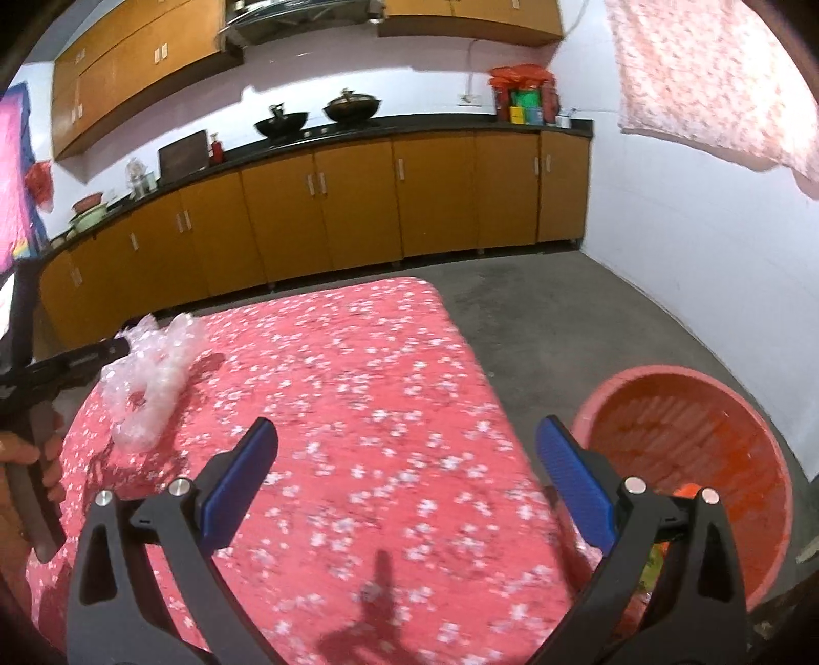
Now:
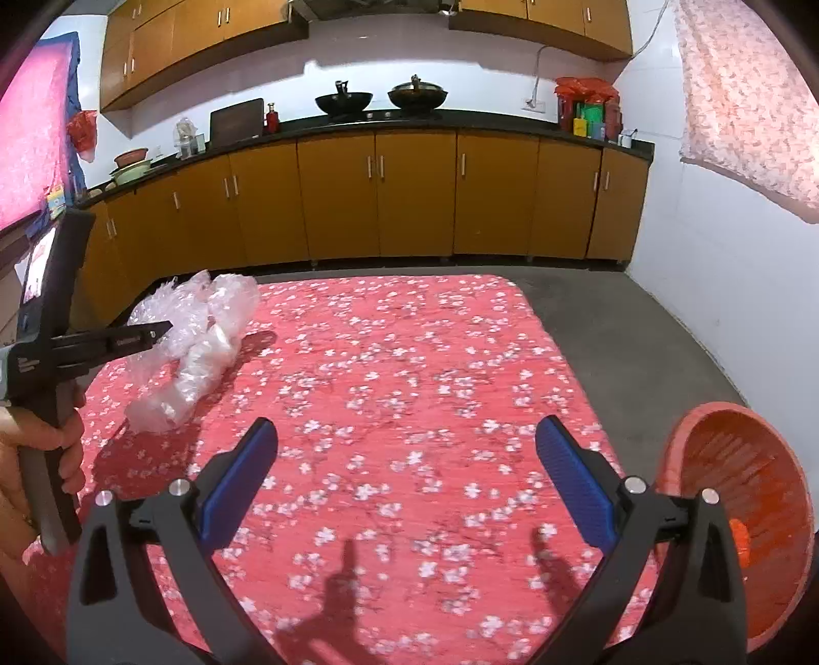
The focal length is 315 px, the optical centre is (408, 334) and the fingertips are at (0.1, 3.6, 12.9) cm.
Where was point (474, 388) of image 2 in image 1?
[370, 383]
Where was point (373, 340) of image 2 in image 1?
[289, 353]
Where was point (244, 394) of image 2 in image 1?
[189, 411]
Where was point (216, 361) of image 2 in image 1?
[171, 389]
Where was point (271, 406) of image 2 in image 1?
[208, 418]
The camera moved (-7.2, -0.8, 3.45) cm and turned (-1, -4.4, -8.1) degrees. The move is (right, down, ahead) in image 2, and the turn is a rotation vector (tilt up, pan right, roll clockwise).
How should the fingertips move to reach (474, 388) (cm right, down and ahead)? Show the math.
Match in image 1: (370, 383)
Lens distortion: small
Without the rotation = (370, 383) rotated by (1, 4.4, 8.1) degrees = (388, 373)
Parallax in x = 388 − 474 = -86 px
Pixels from centre = 388 − 408 = -20 px
Depth = (focal length × move right − pixels from centre × move ahead) ÷ parallax = (315 × (-7.2) − (-20) × 3.45) ÷ (-86) = (-2268 − (-69)) ÷ (-86) = -2199 ÷ (-86) = 25.6 cm
Right of the camera ≈ 5.5 cm
Down from the camera ≈ 4.5 cm
From the fingertips = (right, down, depth) − fingertips = (5.5, 4.5, 25.6) − (0.1, 3.6, 12.9) = (5.4, 0.9, 12.7) cm
Between the fingers? no
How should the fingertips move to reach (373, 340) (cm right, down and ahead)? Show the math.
Match in image 1: (289, 353)
Lens distortion: too large to triangulate
Depth ≈ 30.2 cm
Right of the camera = (x − centre x) × depth ÷ focal length = (373 − 408) × 30.2 ÷ 315 = -3.4 cm
Down from the camera = (y − centre y) × depth ÷ focal length = (340 − 334) × 30.2 ÷ 315 = 0.6 cm
From the fingertips = (right, down, depth) − fingertips = (-3.4, 0.6, 30.2) − (0.1, 3.6, 12.9) = (-3.5, -3.0, 17.3) cm
Between the fingers? no
